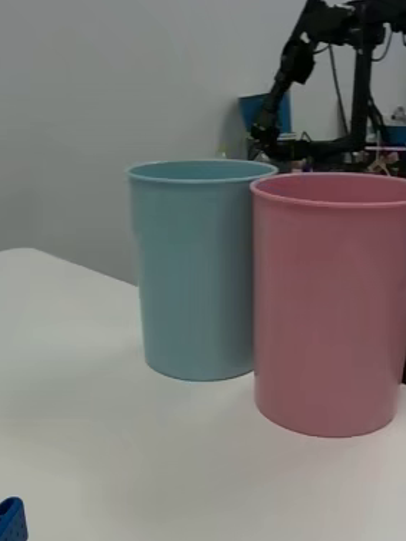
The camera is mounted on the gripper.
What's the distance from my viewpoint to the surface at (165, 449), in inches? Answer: ~19.7 in
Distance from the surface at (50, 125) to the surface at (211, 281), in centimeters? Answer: ~131.2 cm
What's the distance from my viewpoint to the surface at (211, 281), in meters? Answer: ~0.589 m
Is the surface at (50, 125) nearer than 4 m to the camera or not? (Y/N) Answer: Y
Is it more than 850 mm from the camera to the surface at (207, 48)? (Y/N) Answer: Y
